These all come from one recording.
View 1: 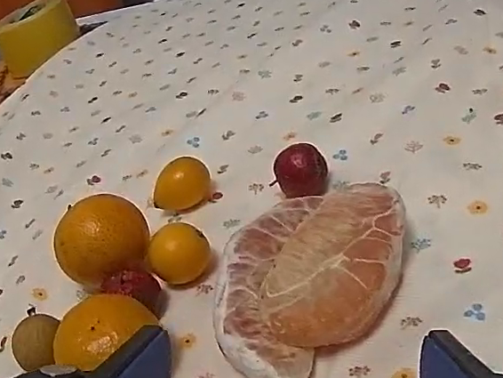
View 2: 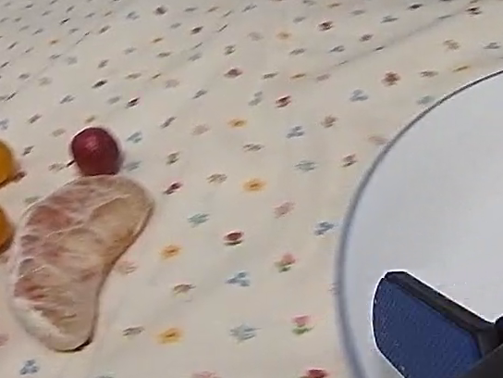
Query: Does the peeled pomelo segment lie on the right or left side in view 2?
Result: left
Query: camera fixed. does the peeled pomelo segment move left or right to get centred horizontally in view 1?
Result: left
